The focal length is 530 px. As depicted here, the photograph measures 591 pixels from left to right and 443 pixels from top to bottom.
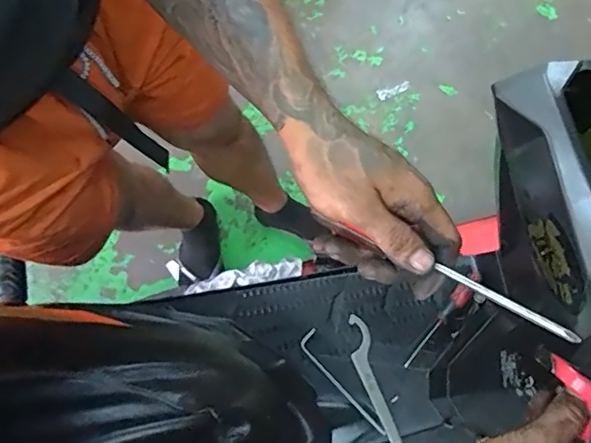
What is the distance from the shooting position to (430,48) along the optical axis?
141.8 cm

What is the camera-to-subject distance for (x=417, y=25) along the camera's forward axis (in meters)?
1.445

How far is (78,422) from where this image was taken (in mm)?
310

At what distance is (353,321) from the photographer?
0.728 metres

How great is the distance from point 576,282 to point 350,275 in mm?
425

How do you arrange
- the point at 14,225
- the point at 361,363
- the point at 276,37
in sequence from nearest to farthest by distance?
the point at 276,37 → the point at 14,225 → the point at 361,363

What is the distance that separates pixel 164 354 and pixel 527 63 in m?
1.293

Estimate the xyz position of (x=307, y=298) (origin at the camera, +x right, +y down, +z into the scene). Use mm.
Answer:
(17, 105, 735)

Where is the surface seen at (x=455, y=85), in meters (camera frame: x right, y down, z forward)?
(0.425, -0.362, 1.371)

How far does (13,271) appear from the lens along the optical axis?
71.5 centimetres

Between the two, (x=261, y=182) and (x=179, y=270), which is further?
(x=179, y=270)

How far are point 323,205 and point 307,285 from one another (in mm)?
417

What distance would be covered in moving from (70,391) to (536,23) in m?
1.459

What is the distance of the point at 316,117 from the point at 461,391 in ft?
1.439

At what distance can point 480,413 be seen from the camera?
605 mm

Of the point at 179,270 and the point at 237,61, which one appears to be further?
the point at 179,270

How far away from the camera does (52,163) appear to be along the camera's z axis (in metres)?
0.566

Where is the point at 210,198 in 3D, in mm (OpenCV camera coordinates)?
(-199, -54, 1308)

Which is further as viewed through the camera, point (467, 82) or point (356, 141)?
point (467, 82)

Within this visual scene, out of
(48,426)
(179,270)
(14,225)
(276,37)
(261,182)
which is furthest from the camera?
(179,270)

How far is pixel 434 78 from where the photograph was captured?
1.400 metres

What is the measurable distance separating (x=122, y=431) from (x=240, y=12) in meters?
0.261

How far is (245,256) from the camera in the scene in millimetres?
1261
